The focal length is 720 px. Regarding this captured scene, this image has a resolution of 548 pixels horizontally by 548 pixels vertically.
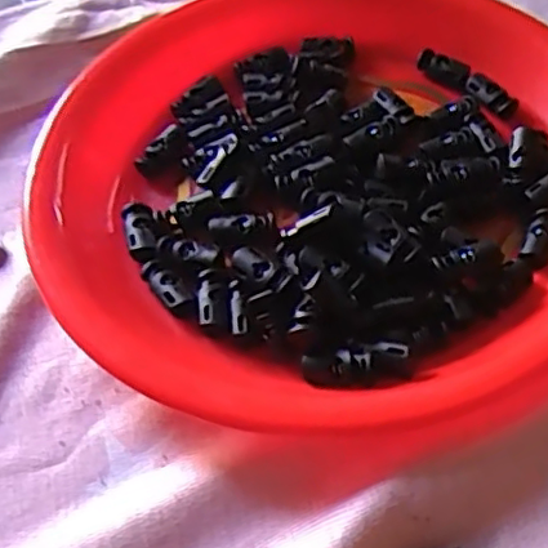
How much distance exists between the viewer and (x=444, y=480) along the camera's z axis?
238 mm

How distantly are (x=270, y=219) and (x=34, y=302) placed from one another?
10.2cm

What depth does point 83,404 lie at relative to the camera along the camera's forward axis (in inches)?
11.38

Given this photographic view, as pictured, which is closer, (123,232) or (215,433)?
(215,433)

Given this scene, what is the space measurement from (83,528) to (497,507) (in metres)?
0.14

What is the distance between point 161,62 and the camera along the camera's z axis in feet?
1.22

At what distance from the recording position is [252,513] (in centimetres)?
25.2

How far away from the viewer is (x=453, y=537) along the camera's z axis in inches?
9.12

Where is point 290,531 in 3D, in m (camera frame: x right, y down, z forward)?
(0.006, 0.090, 0.246)

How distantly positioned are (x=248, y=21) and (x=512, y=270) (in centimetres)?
19.3

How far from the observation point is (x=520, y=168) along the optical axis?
31.8 cm

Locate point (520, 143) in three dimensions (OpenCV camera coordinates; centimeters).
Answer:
(11.2, -5.9, 32.0)

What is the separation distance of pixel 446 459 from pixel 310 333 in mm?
69

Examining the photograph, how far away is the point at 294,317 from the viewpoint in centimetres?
27.6

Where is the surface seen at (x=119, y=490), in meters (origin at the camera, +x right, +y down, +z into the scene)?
(-0.054, 0.078, 0.266)

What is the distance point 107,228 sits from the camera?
320 mm

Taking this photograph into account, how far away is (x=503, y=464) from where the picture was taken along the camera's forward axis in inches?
9.43

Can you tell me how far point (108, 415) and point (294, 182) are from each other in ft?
0.40

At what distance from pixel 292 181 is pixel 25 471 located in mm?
154
